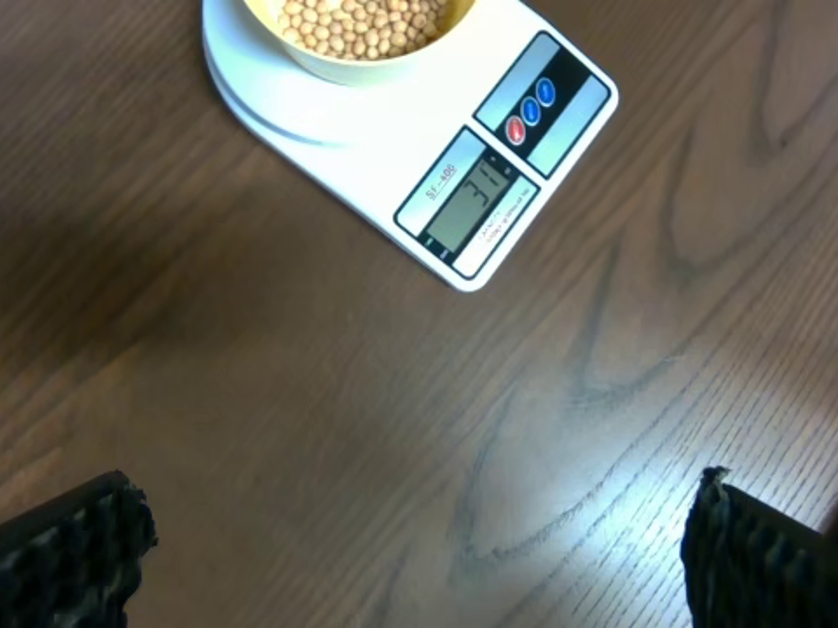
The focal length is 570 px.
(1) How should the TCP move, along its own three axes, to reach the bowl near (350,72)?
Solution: 1.3 inches left, 2.3 inches up, 8.3 inches forward
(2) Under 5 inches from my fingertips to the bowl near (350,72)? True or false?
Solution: false
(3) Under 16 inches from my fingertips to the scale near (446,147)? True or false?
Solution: true
